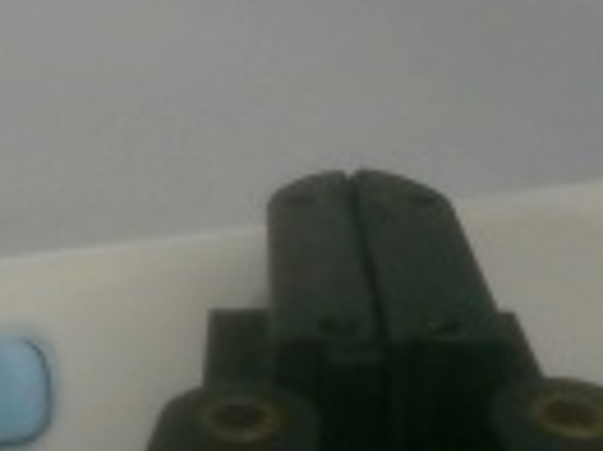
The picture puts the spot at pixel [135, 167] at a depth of 15.0 cm.
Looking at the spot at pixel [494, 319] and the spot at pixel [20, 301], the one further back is the spot at pixel [20, 301].
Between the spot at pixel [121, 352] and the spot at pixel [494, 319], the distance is 4.8 cm.
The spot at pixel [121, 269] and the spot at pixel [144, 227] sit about 3.3 cm from each other.
